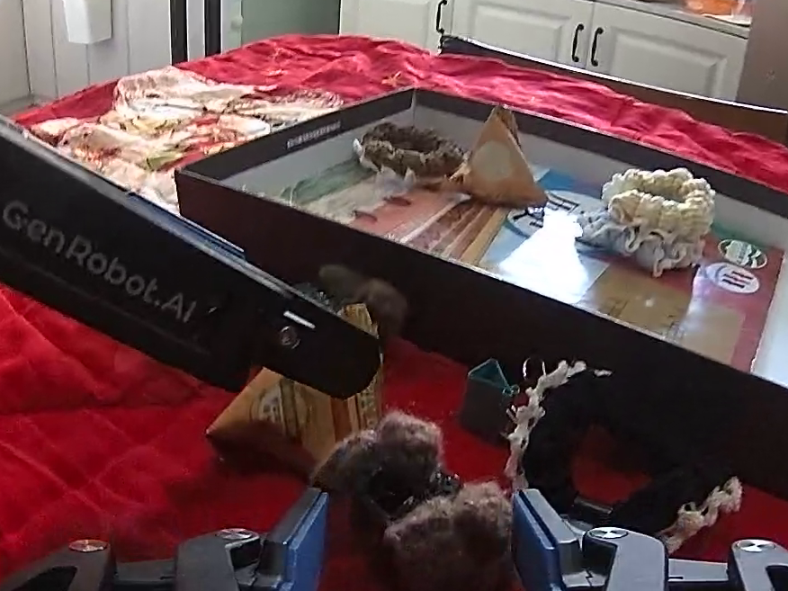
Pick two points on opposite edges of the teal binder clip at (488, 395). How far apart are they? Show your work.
True size ≈ 2.5 cm
Edge pixels: (478, 436), (497, 364)
Size in the image = √((497 − 478)² + (436 − 364)²) = 74 px
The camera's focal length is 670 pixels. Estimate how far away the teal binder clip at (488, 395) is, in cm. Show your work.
Distance from the camera = focal length × true size / size in the image = 670 × 2.5 / 74 = 22.6 cm
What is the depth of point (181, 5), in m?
1.71
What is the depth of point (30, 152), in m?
0.08
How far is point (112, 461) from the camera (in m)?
0.20
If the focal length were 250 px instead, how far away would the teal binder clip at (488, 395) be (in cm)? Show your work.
Distance from the camera = focal length × true size / size in the image = 250 × 2.5 / 74 = 8.4 cm
